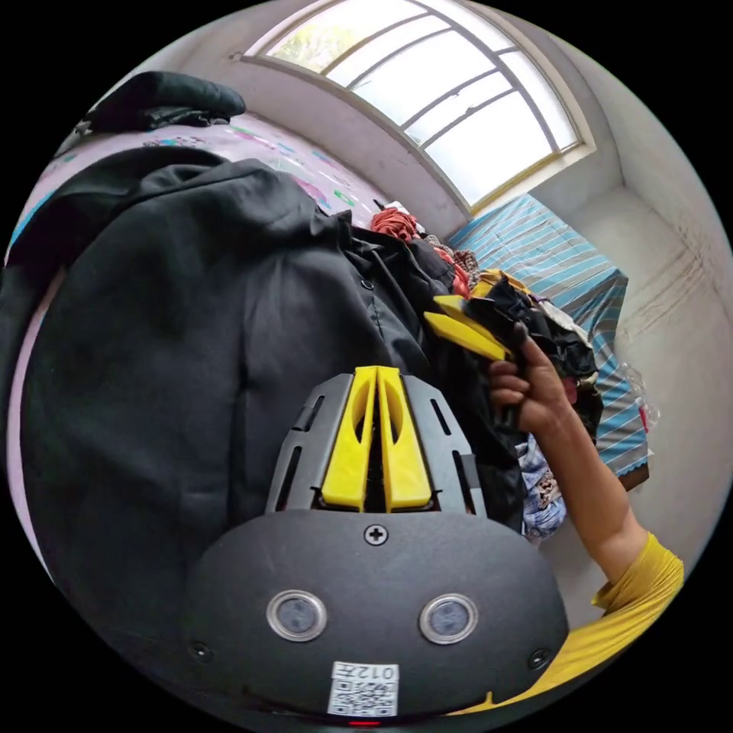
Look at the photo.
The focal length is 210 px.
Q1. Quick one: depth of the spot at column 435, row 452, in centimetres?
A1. Roughly 7.4 centimetres.

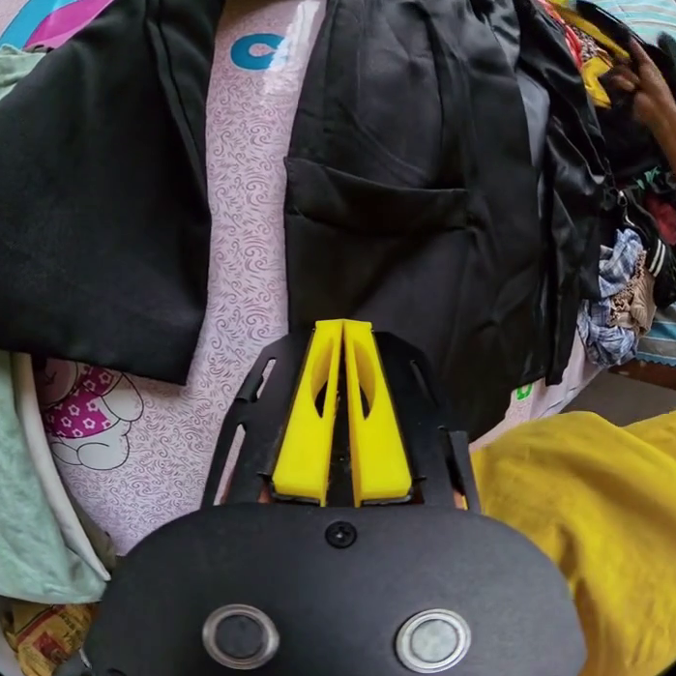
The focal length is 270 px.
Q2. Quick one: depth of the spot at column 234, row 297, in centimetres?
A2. Roughly 15.2 centimetres.

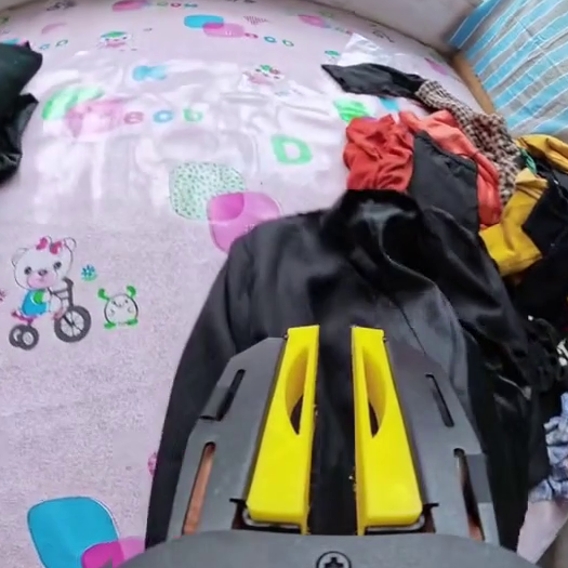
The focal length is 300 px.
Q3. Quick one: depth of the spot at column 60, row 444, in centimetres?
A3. Roughly 31.7 centimetres.

